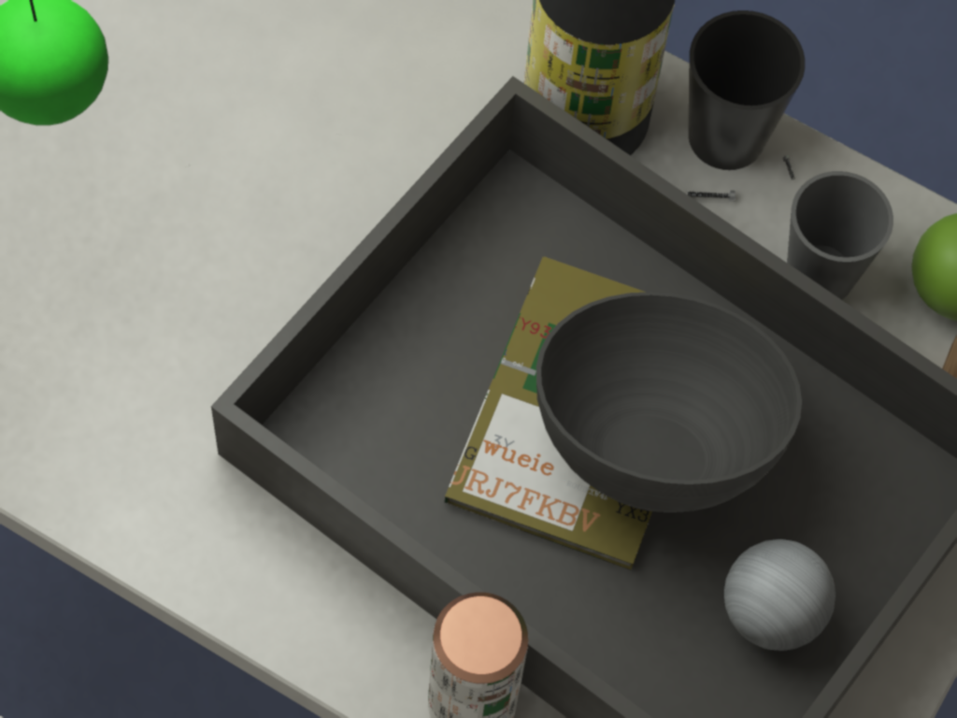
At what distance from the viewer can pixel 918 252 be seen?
1.54 m

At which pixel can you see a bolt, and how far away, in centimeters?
(714, 194), 159.4 centimeters

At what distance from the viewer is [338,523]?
1.45 meters

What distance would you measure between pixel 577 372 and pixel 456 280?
0.12 m

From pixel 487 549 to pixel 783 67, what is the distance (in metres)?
0.37

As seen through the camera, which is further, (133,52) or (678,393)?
(133,52)

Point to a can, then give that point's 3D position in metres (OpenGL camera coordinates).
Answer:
(477, 658), at (-0.001, -0.165, -1.316)

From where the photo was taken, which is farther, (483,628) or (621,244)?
(621,244)

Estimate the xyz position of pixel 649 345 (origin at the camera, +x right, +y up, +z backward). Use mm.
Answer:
(108, 9, -1513)

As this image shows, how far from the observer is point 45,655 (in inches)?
82.45

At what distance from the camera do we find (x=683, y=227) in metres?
1.53

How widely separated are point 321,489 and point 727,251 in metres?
0.31

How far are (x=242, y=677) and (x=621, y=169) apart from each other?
758mm

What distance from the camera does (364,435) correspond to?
1.51 m

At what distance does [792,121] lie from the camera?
162.7 cm

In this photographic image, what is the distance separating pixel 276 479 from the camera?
1463 mm

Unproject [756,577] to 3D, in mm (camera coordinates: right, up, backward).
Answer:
(165, -130, -1417)

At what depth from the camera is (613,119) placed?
1547mm
